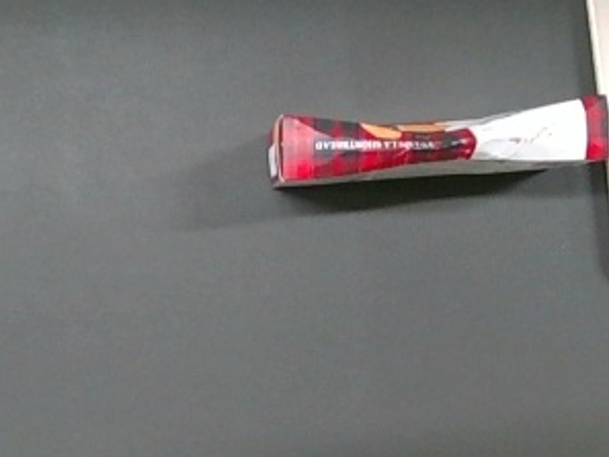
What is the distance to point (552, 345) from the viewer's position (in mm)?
615

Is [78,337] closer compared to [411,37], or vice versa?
[78,337]

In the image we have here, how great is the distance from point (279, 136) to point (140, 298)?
0.169 metres

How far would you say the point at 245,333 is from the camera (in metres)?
0.589

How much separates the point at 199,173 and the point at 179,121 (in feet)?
0.131

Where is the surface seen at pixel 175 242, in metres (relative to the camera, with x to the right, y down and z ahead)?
(-0.096, 0.011, 0.587)

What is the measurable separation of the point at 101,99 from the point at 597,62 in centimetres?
36.8

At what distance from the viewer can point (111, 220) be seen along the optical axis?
583mm

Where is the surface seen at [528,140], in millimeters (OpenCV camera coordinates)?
(136, -52, 509)

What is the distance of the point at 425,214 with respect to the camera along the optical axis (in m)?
0.610

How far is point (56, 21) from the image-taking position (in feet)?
1.923

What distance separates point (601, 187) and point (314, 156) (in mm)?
252

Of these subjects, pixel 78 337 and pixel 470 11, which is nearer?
pixel 78 337

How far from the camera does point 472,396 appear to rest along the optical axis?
1.987 ft

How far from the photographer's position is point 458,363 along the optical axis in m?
0.606

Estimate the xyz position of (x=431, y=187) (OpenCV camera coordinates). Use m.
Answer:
(0.094, -0.029, 0.611)

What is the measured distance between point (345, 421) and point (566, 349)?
7.02 inches

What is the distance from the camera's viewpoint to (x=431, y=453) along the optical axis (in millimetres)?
600

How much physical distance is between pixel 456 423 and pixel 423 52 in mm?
279

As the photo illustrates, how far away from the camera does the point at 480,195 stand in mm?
615
